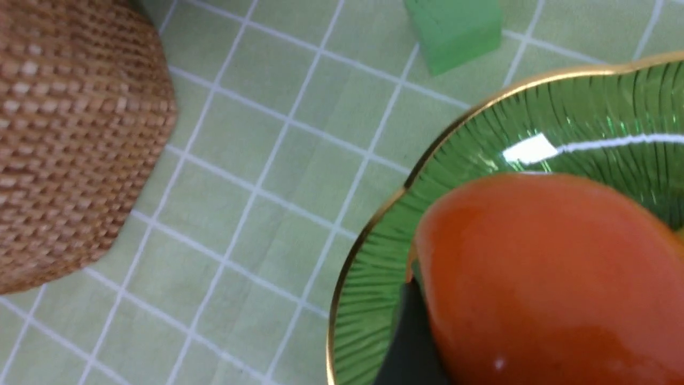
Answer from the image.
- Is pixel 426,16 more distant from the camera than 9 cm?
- yes
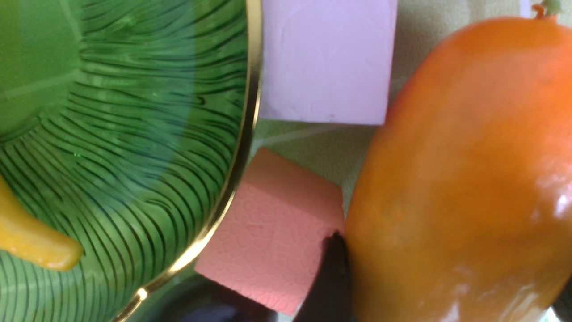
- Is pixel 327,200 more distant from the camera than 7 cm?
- yes
